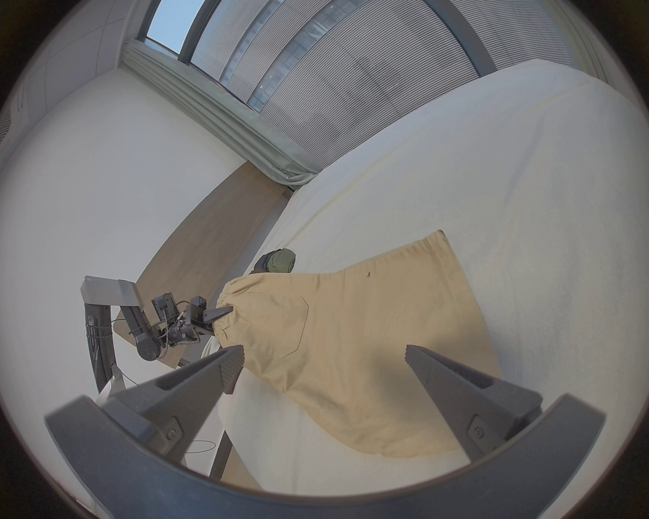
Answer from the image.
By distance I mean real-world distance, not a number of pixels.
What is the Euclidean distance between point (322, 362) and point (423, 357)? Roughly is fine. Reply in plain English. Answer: approx 20 centimetres
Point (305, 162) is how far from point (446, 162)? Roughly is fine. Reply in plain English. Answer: It comes to 111 centimetres.
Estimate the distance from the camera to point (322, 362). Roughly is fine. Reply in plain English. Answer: Somewhere near 24 centimetres.
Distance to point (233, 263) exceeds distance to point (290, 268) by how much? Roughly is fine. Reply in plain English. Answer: Approximately 44 centimetres.
